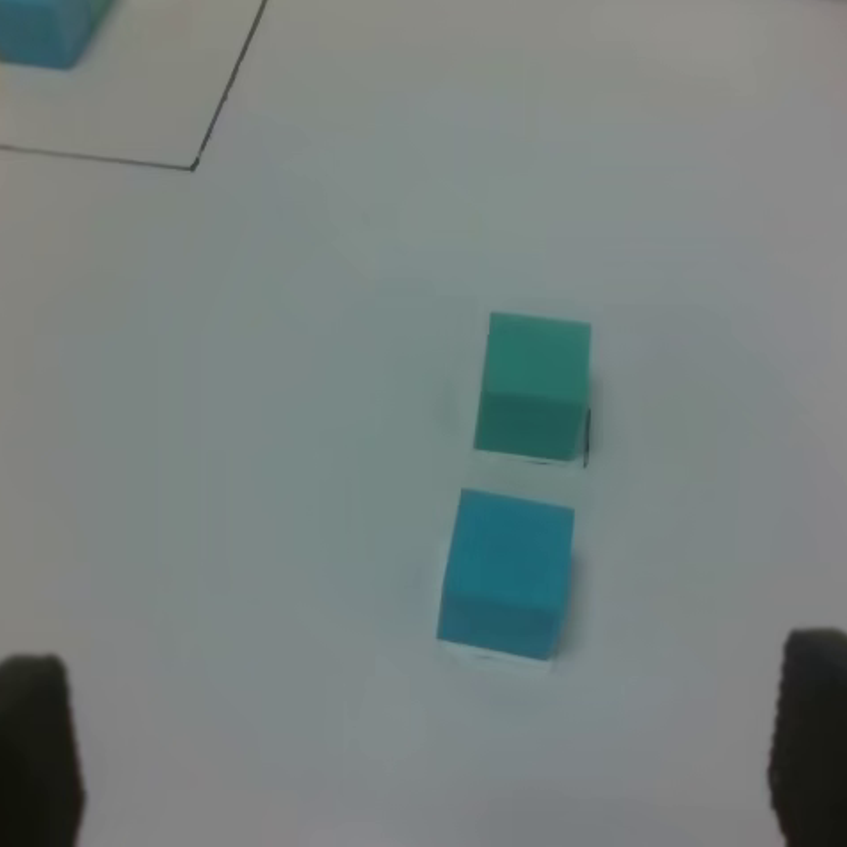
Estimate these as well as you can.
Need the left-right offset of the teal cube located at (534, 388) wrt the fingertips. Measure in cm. right: 6
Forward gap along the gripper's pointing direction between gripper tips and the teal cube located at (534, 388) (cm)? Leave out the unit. 28
